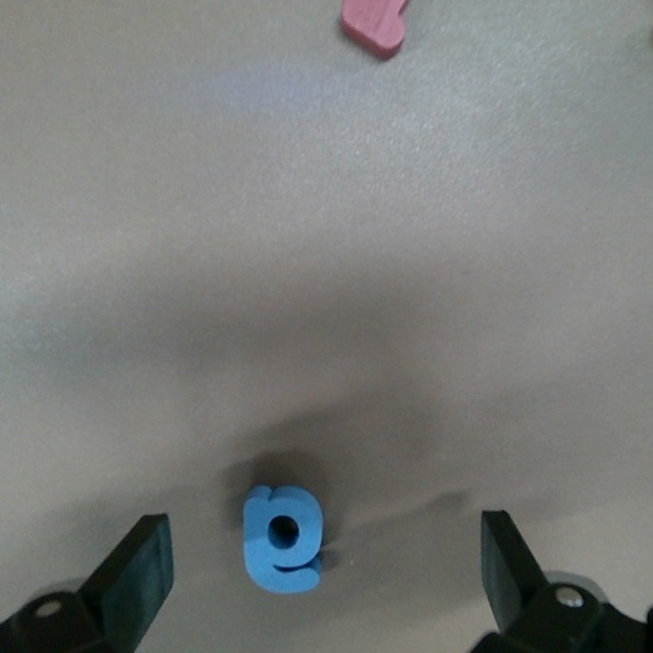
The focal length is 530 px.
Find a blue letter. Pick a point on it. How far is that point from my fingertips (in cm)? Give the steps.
Where the fingertips would meet: at (327, 520), depth ≈ 16.4 cm
Blue letter: at (282, 516), depth ≈ 16.5 cm
Ahead = object depth - fingertip depth = 16.5 - 16.4 = 0.1 cm
Right of the fingertips ≈ -1.4 cm
Down from the fingertips ≈ -0.1 cm
Distance = √(ahead² + right² + down²) = √(0.1² + (-1.4)² + (-0.1)²) = 1.4 cm
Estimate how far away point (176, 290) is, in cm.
15.1
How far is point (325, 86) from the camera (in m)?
0.14
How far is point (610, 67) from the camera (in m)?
0.14
